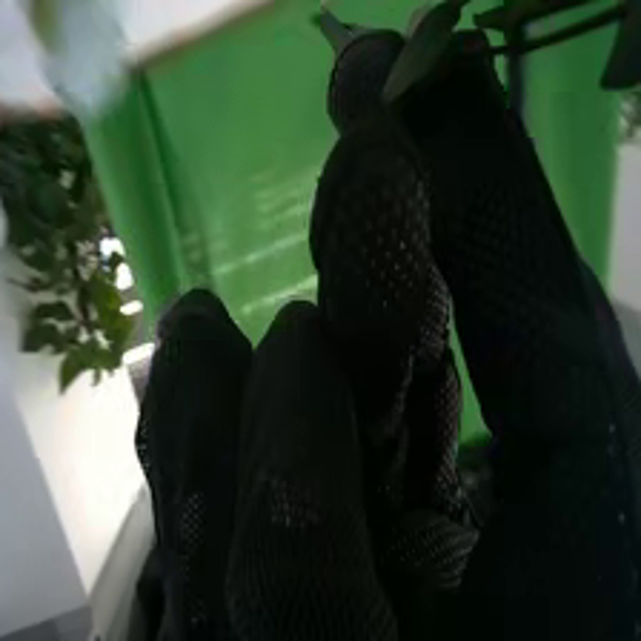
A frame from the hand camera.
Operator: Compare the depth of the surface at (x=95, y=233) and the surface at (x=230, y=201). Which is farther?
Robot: The surface at (x=95, y=233).
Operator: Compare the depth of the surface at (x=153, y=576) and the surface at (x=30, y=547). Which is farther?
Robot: The surface at (x=153, y=576).
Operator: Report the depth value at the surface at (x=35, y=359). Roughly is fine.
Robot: 2.4 m.
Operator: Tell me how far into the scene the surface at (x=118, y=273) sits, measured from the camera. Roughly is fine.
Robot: 2.6 m.
